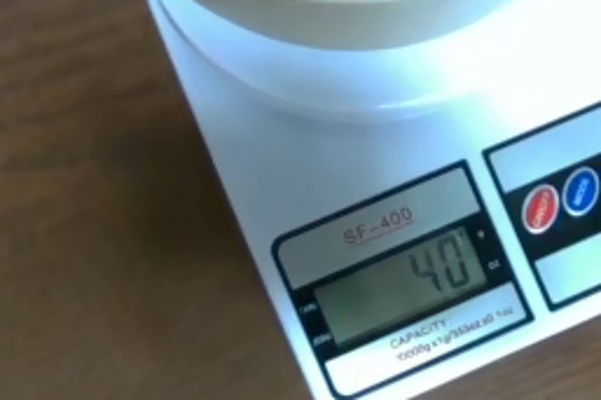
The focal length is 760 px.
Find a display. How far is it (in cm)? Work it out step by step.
Pixel: (433, 272)
Opposite edges: (327, 318), (475, 254)
Size in the image = sqrt((475 - 327)^2 + (318 - 254)^2) = 161 px
Physical size ≈ 5.1 cm
Depth = focal length * physical size / size in the image = 760 * 5.1 / 161 = 24.1 cm
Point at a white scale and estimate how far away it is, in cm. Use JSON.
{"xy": [480, 188], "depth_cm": 24.3}
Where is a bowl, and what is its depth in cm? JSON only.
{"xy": [281, 5], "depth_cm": 16.8}
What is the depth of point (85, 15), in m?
0.270
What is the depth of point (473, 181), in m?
0.243
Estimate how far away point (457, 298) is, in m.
0.241
